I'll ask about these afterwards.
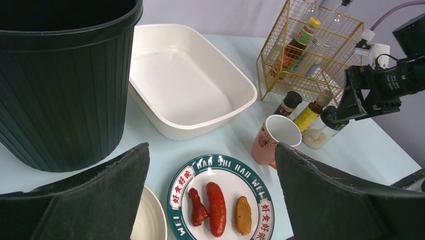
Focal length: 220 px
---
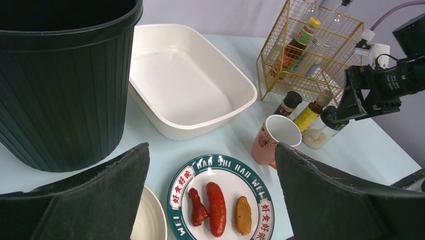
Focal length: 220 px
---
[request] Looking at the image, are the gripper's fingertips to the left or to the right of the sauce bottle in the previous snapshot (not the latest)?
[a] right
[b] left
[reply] [b]
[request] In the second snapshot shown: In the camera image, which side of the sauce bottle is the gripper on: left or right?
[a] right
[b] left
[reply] [b]
